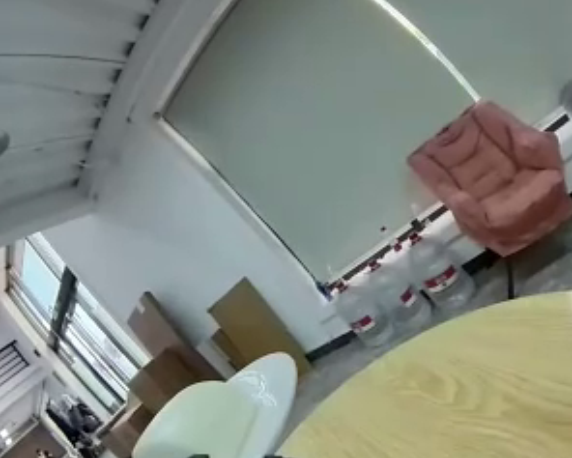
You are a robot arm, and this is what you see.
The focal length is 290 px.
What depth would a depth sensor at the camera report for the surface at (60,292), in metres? 3.88
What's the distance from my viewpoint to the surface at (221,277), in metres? 2.47
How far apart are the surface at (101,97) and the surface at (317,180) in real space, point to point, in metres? 1.88
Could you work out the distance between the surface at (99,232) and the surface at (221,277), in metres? 1.54
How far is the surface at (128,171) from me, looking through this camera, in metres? 2.50
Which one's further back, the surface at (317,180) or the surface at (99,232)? surface at (99,232)
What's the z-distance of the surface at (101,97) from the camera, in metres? 2.18
